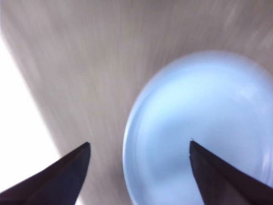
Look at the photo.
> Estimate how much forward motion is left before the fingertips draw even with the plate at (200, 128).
0.088 m
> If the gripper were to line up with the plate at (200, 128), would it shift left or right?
Right
